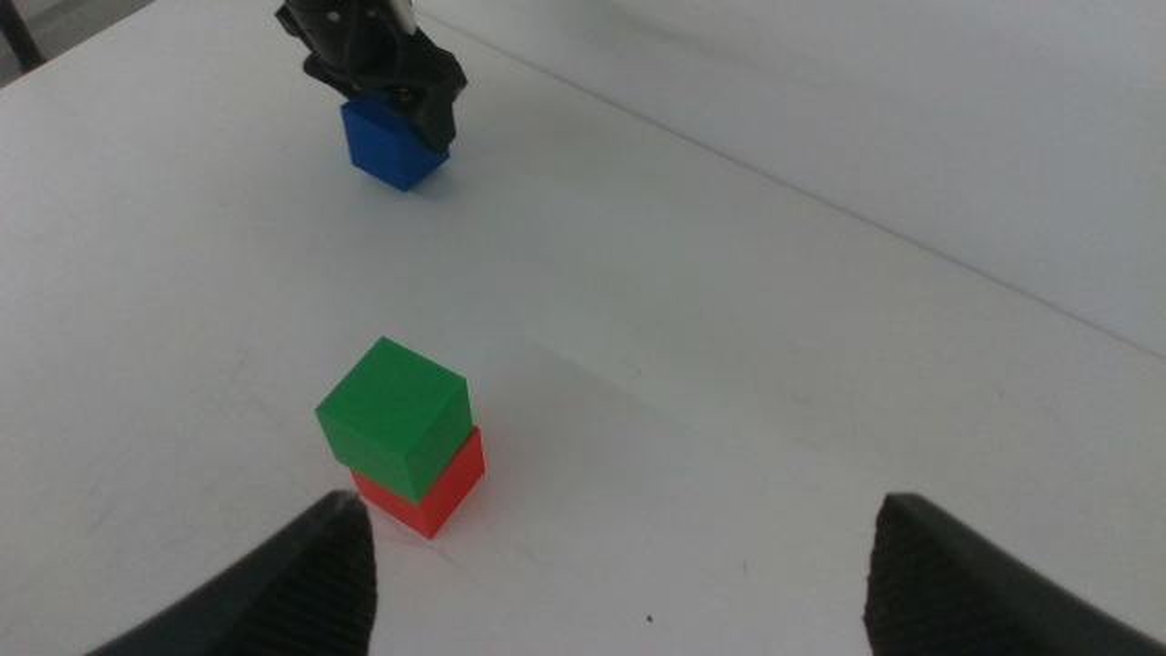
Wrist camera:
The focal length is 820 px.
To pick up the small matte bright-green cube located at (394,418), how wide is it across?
0.067 m
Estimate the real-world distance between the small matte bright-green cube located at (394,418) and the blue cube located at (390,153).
0.253 m
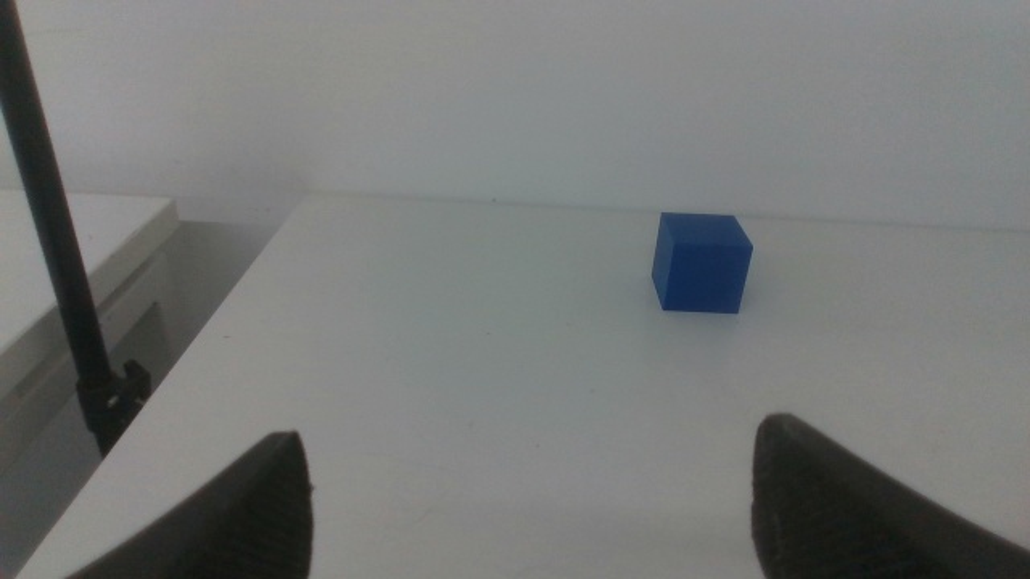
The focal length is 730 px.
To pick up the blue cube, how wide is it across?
0.061 m
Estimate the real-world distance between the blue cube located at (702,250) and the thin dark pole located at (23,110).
0.390 m
